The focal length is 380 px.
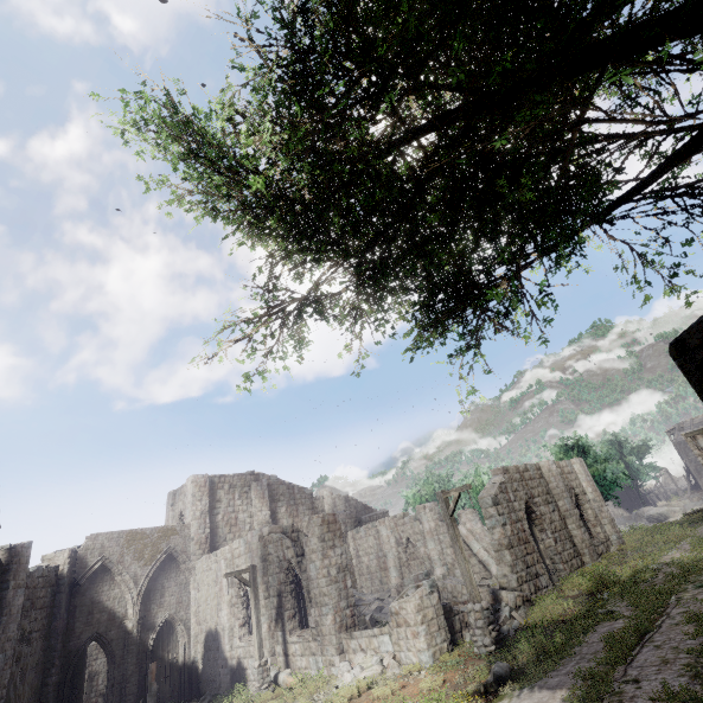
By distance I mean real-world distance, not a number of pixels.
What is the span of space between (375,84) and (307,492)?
36350mm

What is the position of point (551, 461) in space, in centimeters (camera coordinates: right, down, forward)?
(1286, 704, 2438)

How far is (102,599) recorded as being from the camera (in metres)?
23.0

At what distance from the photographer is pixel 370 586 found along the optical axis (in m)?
33.4

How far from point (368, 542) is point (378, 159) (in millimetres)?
36220

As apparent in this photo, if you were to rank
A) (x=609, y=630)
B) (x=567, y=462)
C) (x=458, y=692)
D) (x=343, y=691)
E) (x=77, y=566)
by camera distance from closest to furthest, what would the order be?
(x=458, y=692) → (x=609, y=630) → (x=343, y=691) → (x=77, y=566) → (x=567, y=462)

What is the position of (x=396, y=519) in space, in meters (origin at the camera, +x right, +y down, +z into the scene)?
(3.81, 14.15, 32.32)

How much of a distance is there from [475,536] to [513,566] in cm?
973

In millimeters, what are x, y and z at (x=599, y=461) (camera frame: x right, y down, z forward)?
(19821, 8779, 30353)

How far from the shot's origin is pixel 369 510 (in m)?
41.6

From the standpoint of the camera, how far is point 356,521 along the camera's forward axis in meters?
37.1

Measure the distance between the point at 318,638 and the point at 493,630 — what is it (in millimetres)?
7695

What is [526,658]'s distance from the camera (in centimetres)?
1008

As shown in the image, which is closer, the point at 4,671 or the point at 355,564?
the point at 4,671

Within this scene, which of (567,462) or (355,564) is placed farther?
(355,564)

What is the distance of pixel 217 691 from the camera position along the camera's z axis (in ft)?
72.2

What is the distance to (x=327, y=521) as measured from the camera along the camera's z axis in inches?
698

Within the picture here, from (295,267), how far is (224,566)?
24197 millimetres

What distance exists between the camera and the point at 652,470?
6489 centimetres

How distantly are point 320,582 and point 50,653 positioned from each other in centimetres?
1574

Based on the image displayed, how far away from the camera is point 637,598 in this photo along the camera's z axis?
1233cm

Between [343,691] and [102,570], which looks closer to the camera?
[343,691]

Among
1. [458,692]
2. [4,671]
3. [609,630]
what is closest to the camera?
[458,692]
